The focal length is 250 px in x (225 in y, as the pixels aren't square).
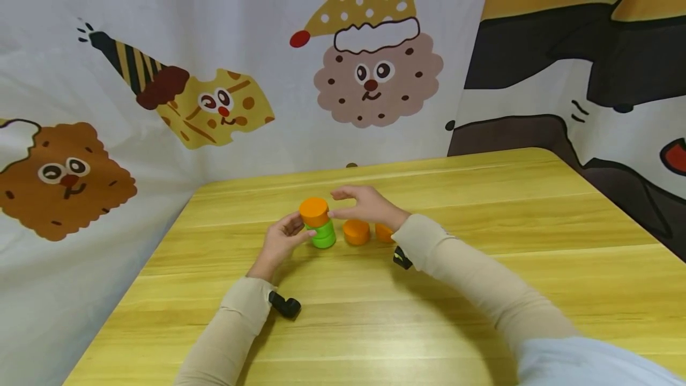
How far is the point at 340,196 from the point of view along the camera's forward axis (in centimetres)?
46.5

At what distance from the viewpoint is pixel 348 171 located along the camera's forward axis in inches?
28.51

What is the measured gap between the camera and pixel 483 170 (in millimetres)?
645

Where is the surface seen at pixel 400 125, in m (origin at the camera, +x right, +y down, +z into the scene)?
(0.152, -0.192, 0.637)

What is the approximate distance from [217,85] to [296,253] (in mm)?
434

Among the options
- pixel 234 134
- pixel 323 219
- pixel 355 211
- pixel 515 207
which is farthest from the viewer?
pixel 234 134

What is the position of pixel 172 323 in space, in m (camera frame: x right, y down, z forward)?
(-0.300, 0.257, 0.447)

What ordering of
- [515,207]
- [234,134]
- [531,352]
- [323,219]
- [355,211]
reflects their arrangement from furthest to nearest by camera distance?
[234,134]
[515,207]
[323,219]
[355,211]
[531,352]

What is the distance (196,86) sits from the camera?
528 mm

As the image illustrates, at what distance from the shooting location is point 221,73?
52.1 cm

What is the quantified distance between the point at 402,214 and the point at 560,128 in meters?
0.551

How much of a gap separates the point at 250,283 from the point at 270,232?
0.336 ft

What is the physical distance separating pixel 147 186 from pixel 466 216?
0.729 meters

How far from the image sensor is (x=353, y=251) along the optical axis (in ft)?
1.682

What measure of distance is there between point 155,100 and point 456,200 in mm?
704

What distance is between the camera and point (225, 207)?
2.201ft

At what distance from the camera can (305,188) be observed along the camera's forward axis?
2.257ft

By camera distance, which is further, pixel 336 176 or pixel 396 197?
pixel 336 176

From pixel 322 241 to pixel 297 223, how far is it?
0.064 meters

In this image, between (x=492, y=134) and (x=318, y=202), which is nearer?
(x=318, y=202)

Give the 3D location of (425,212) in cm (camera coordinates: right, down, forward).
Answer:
(18.5, 4.6, 55.3)

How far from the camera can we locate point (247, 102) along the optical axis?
1.875 feet
